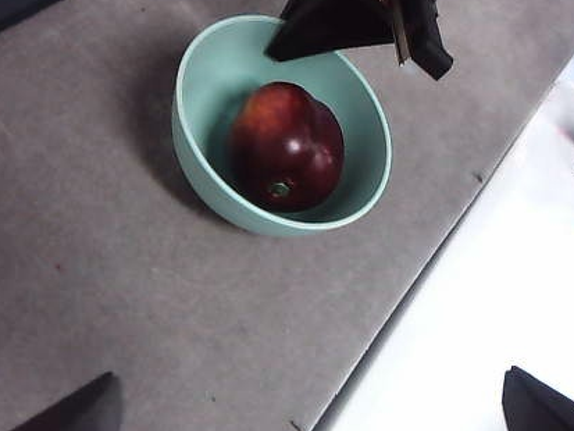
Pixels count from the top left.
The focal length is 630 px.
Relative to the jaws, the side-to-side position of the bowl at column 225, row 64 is 5 cm to the left.
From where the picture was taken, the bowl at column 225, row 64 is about 34 cm away.
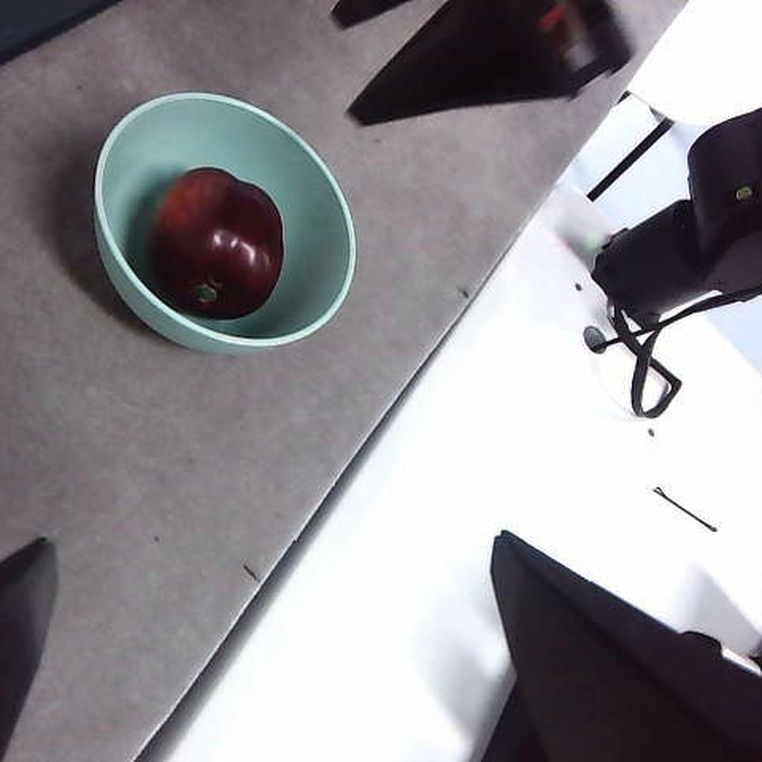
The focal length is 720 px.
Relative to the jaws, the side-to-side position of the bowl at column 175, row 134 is 5 cm to the left.
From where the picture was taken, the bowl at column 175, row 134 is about 33 cm away.
